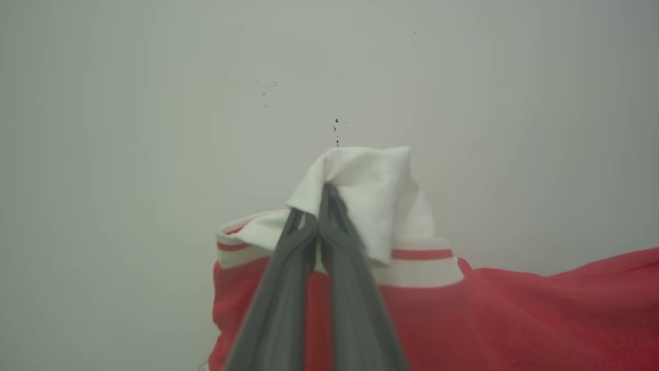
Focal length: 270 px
Measured from the camera, the spot at pixel (57, 166) is 310 millimeters away.
The Euclidean distance from the spot at pixel (57, 166) to the plain pale wall at (145, 95) measures 137 millimeters.
The actual distance between the spot at pixel (191, 209) and the spot at pixel (144, 55) is close to 206 millimeters.
The spot at pixel (191, 209) is at a depth of 330 millimeters.
A string stretched from the spot at pixel (135, 285) to the spot at pixel (516, 65) would measure 574 millimeters.
